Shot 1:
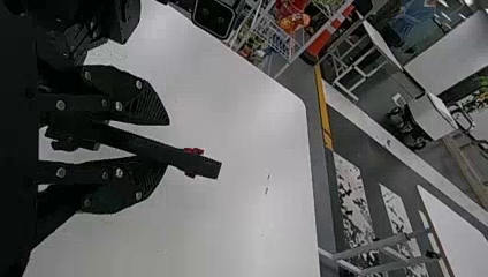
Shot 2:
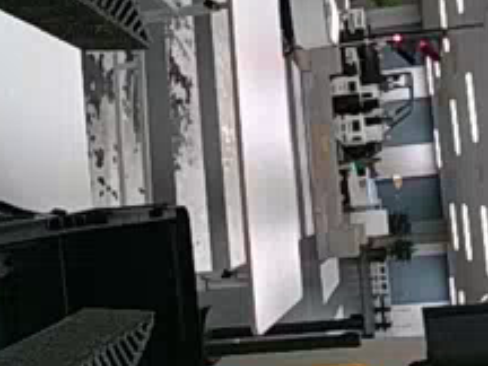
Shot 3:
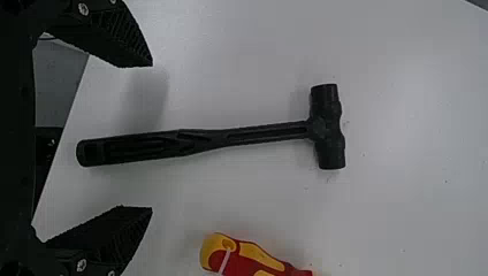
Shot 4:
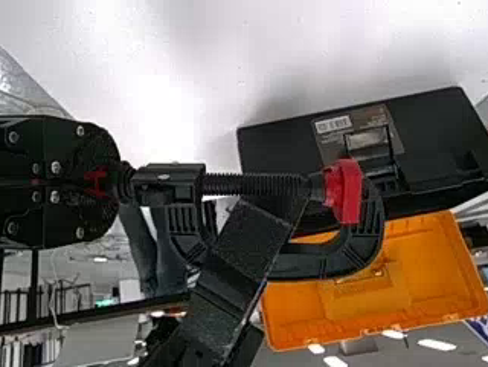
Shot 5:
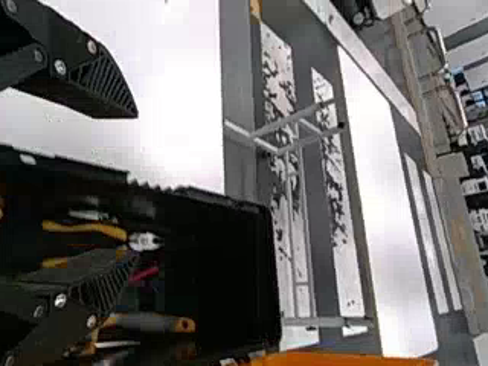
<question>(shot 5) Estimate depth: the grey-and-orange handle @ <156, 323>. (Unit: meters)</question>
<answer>0.42</answer>
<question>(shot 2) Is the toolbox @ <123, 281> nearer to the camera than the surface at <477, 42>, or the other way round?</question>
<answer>toolbox @ <123, 281></answer>
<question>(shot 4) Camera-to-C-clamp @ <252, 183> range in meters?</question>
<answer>0.19</answer>
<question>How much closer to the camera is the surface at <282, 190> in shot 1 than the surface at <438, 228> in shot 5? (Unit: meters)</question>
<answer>4.54</answer>
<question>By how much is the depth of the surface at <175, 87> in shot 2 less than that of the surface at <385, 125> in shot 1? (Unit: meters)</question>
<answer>1.19</answer>
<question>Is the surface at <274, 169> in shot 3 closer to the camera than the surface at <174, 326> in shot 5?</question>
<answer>Yes</answer>
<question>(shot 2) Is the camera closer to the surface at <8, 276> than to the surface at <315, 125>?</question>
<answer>Yes</answer>
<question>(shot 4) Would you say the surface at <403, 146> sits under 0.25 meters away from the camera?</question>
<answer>No</answer>
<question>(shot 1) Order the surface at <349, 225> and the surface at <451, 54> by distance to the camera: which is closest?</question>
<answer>surface at <349, 225></answer>
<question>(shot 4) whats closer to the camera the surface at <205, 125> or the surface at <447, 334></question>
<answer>surface at <205, 125></answer>
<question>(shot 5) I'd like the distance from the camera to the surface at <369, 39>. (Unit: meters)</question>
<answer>4.81</answer>
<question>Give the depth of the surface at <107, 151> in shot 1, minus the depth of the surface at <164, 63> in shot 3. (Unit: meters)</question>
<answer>0.17</answer>
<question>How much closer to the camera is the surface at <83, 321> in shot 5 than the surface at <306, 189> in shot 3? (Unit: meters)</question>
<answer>0.08</answer>
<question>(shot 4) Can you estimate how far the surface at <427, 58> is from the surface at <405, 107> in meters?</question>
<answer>0.08</answer>
